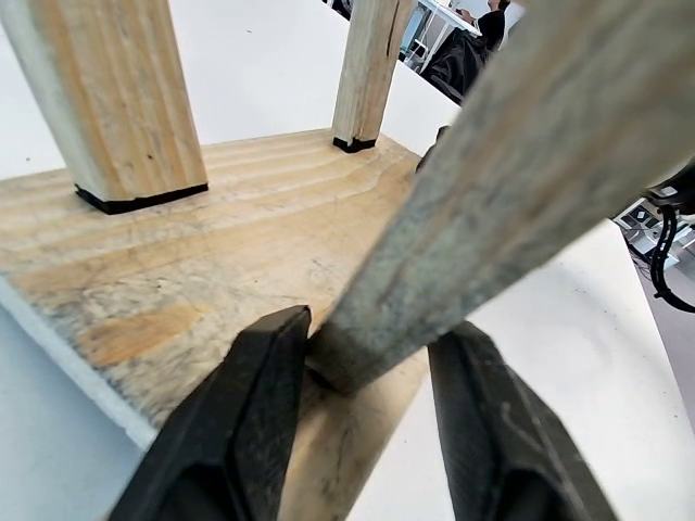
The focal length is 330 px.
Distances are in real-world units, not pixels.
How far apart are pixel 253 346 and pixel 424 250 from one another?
0.04 meters

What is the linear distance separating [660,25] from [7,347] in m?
0.15

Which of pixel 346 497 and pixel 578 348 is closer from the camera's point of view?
pixel 346 497

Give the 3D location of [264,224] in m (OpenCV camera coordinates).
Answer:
(-0.038, -0.025, 0.136)

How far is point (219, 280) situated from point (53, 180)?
7.1cm

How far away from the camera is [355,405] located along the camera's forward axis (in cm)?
9.6

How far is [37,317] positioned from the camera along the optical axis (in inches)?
3.30

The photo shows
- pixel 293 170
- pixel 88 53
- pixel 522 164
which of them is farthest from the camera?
pixel 293 170

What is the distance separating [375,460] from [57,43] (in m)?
0.14

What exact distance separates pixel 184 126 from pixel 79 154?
32 mm

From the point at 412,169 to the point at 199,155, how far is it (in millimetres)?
155

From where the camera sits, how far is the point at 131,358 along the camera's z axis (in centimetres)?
8.3

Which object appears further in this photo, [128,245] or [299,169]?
[299,169]

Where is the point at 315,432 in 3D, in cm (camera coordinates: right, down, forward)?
(-1.1, 4.0, 8.9)

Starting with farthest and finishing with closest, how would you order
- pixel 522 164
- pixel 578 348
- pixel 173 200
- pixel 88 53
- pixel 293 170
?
pixel 578 348
pixel 293 170
pixel 173 200
pixel 88 53
pixel 522 164

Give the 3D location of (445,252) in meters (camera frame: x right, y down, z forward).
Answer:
(0.017, -0.006, 0.061)

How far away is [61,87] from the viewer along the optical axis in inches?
3.36

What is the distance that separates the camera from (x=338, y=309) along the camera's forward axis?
0.08 m

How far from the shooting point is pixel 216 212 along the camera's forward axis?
5.09 inches

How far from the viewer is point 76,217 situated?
0.354 feet

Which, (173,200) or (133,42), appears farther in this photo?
(173,200)

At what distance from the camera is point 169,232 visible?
4.52 inches

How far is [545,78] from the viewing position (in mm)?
49
